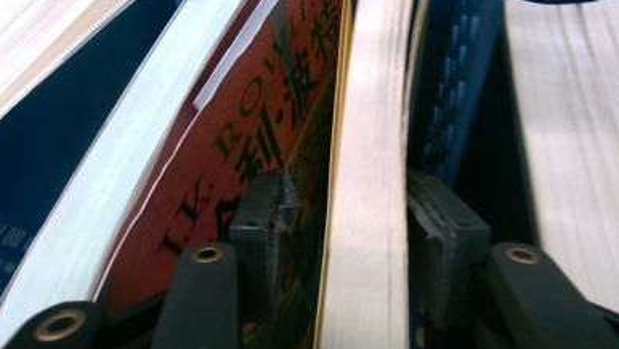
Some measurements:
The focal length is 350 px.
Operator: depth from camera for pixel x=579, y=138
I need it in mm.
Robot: The distance between the lens and pixel x=579, y=138 is 95 millimetres.
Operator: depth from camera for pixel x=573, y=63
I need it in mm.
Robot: The distance between the lens and pixel x=573, y=63 is 109 millimetres.
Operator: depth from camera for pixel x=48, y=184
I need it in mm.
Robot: The distance between the lens and pixel x=48, y=184 is 99 millimetres.
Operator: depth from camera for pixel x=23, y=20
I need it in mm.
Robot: The distance between the lens and pixel x=23, y=20 is 102 millimetres.
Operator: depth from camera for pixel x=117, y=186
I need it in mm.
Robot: The distance between the lens and pixel x=117, y=186 is 73 millimetres.
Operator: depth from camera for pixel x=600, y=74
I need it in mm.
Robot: The distance between the lens and pixel x=600, y=74 is 105 millimetres.
